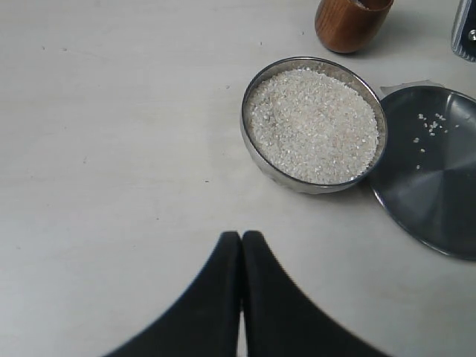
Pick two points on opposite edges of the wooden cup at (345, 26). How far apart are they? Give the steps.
Physical span ≈ 7.3 cm
Edges: (314, 26), (379, 26)
Span in pixels = 379 − 314 = 65 px
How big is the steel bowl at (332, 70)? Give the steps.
Physical span ≈ 14.0 cm
Edges: (240, 125), (386, 125)
Span in pixels = 386 − 240 = 146 px
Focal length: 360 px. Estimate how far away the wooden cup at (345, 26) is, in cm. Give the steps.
Depth = focal length × physical span ÷ span in pixels = 360 × 7.3 ÷ 65 = 40.4 cm
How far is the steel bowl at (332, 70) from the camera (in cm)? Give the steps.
Depth = focal length × physical span ÷ span in pixels = 360 × 14.0 ÷ 146 = 34.5 cm
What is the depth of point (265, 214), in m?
0.362
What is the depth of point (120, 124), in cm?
38.0
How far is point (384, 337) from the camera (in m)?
0.330
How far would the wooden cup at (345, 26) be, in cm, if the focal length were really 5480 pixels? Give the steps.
Depth = focal length × physical span ÷ span in pixels = 5480 × 7.3 ÷ 65 = 615.4 cm
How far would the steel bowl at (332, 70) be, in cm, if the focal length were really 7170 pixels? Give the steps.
Depth = focal length × physical span ÷ span in pixels = 7170 × 14.0 ÷ 146 = 687.5 cm
